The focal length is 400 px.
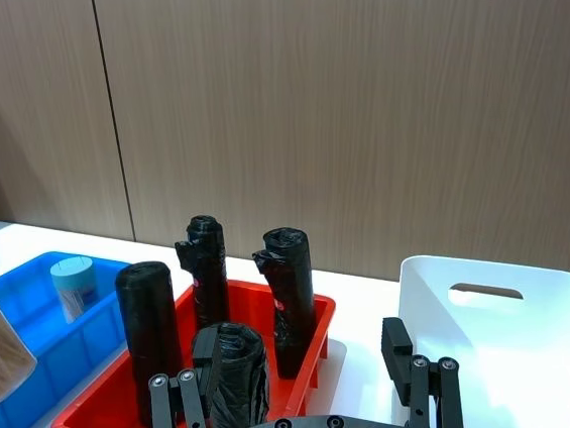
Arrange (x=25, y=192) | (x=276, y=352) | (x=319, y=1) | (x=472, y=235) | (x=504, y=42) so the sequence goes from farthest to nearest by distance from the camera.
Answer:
1. (x=25, y=192)
2. (x=472, y=235)
3. (x=319, y=1)
4. (x=504, y=42)
5. (x=276, y=352)

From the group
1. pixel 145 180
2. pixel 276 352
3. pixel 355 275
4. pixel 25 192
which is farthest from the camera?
pixel 25 192

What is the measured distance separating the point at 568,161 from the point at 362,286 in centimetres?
32.4

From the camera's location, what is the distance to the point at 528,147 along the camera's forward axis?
19.66 inches

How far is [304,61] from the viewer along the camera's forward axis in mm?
551

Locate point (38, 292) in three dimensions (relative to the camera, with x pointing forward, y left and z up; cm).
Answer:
(56.1, 34.6, -11.0)

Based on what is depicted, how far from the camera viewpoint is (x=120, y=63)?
0.643 m

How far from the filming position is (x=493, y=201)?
537 millimetres

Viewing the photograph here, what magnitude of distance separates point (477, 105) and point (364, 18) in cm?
18.3

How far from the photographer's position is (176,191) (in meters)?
0.700

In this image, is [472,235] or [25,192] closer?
[472,235]

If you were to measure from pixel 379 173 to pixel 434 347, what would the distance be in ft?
0.805

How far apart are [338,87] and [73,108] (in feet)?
1.562

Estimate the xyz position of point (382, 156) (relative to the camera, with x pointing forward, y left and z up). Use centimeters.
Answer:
(56.4, -14.0, 8.1)

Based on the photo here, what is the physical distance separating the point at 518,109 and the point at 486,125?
39 mm

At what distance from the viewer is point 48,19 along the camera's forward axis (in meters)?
0.652

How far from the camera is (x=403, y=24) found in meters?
0.495

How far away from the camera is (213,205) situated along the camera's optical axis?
0.685 m

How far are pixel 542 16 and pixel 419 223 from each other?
294 millimetres

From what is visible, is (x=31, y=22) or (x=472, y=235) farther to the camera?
(x=31, y=22)

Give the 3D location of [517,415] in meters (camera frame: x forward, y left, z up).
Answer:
(0.386, -0.229, -0.199)

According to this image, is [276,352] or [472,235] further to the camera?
[472,235]

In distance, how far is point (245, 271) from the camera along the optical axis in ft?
2.189
